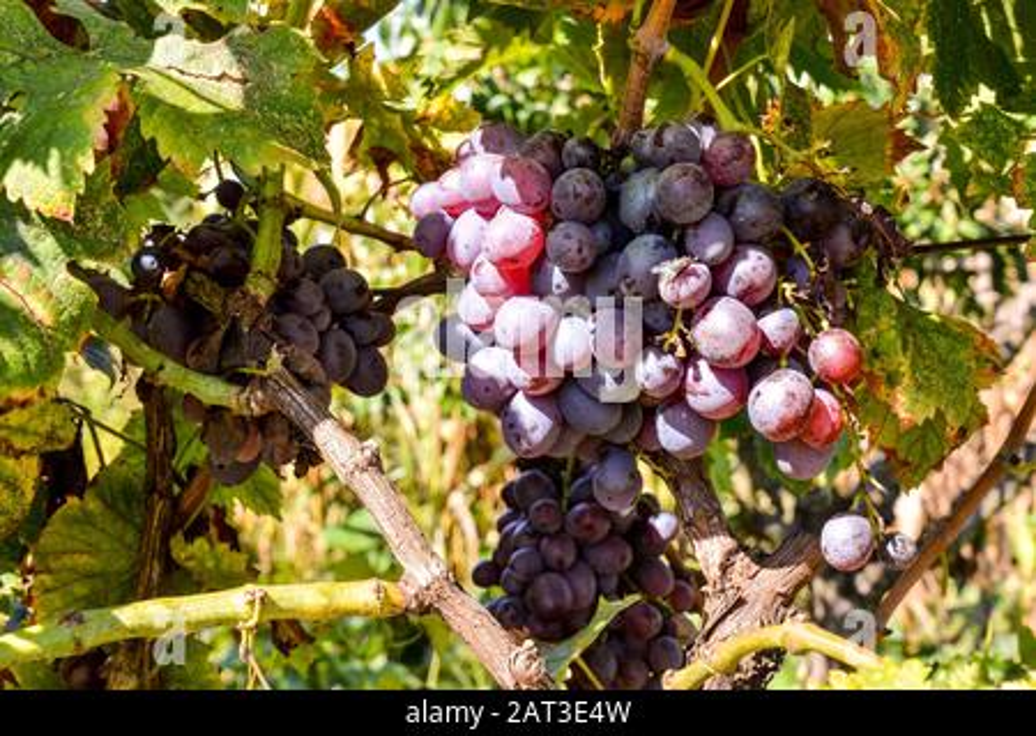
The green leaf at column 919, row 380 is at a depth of 80 centimetres.
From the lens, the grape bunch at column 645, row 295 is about 75 centimetres away.
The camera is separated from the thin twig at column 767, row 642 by 72 centimetres.
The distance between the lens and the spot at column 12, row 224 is 73 centimetres.
